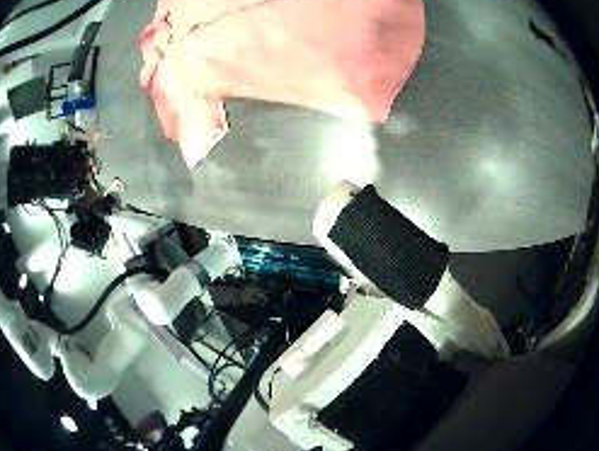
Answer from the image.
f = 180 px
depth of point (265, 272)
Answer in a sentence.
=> The camera is separated from point (265, 272) by 569 millimeters.
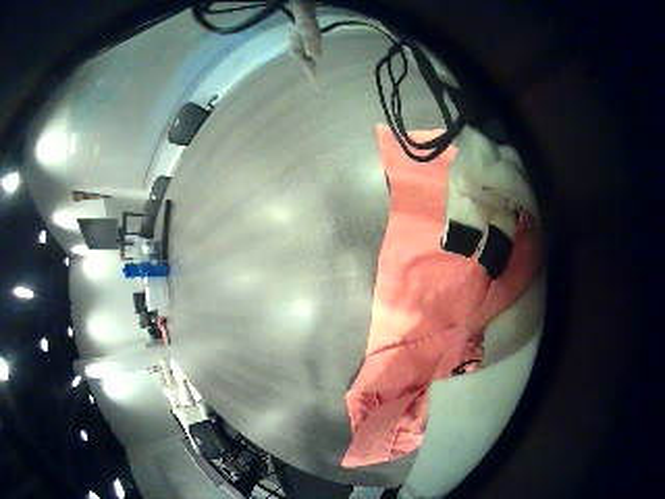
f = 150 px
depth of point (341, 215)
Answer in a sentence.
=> The camera is separated from point (341, 215) by 167 millimeters.
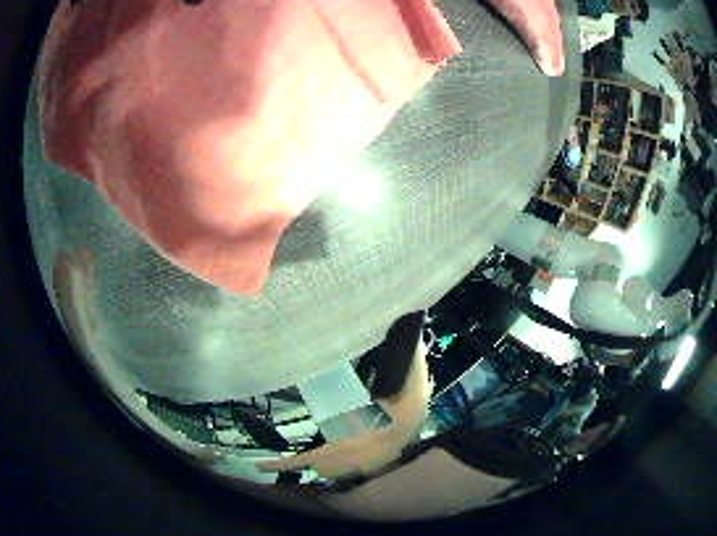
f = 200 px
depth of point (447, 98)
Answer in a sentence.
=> The camera is separated from point (447, 98) by 70 millimeters.
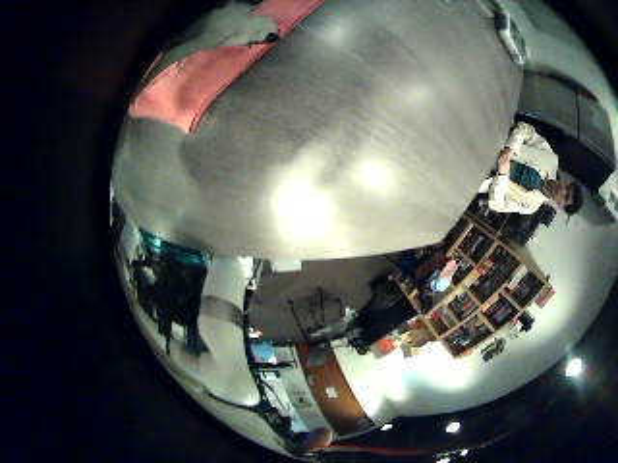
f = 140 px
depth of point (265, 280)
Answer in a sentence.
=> The camera is separated from point (265, 280) by 1163 millimeters.
